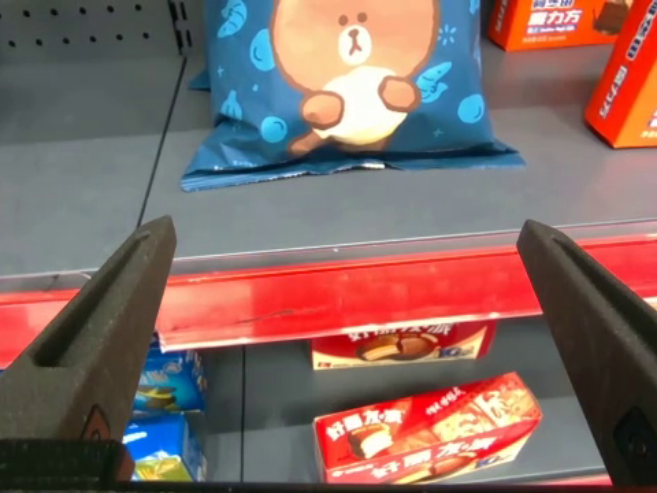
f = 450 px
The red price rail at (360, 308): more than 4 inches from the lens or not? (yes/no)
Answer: Yes
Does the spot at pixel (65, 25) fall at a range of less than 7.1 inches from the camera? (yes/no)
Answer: No
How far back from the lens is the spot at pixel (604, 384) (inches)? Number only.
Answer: 3
